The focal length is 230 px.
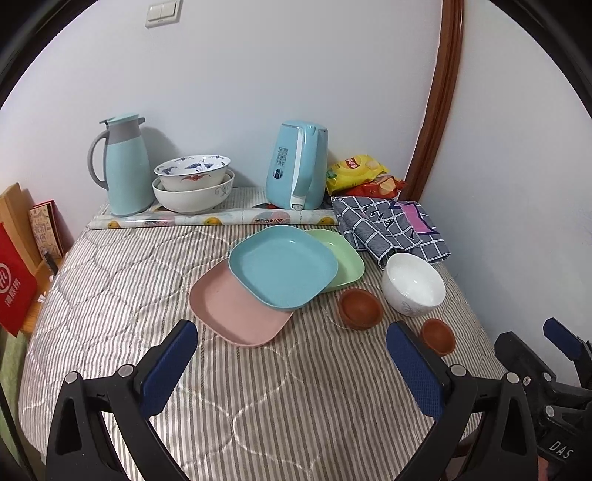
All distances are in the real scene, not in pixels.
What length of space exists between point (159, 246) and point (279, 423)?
1.227 feet

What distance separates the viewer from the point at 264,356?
27.6 cm

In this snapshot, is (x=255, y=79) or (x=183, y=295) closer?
(x=183, y=295)

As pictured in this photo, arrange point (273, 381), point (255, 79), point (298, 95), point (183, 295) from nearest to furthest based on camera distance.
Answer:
point (273, 381)
point (183, 295)
point (255, 79)
point (298, 95)

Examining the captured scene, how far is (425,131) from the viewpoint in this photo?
22.15 inches

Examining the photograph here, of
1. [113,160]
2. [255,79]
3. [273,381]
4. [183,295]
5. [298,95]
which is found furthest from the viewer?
[298,95]

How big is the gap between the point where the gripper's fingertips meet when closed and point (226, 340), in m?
0.162

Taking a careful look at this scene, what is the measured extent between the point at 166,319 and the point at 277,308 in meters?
0.168

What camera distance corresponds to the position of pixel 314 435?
0.669ft

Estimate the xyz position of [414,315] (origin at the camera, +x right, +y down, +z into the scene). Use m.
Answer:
(0.198, 0.094, 0.322)

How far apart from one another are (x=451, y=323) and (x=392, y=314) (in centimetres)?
14.2

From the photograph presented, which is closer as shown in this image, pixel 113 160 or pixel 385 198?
pixel 113 160

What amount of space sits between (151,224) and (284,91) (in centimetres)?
45.1

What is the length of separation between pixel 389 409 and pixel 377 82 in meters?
0.745

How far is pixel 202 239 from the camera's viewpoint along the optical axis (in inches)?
16.80

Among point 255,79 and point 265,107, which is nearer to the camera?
point 255,79

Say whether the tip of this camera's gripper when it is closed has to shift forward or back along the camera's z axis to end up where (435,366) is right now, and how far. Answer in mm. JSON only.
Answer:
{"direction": "back", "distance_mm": 63}

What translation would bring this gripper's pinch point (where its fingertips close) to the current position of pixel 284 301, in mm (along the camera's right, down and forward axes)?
(-10, 26, 172)

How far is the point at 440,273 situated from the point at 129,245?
690mm

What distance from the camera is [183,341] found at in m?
0.090

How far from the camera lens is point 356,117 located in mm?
540

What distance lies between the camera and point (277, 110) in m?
0.497

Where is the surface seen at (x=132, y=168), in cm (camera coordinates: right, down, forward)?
(-36.1, -20.1, 39.1)

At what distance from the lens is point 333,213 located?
19.84 inches

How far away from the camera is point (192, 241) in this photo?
16.46 inches

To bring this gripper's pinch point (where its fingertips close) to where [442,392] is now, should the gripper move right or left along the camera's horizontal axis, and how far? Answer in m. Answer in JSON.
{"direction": "right", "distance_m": 0.053}

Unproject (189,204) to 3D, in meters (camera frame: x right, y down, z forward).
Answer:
(-0.209, -0.106, 0.419)
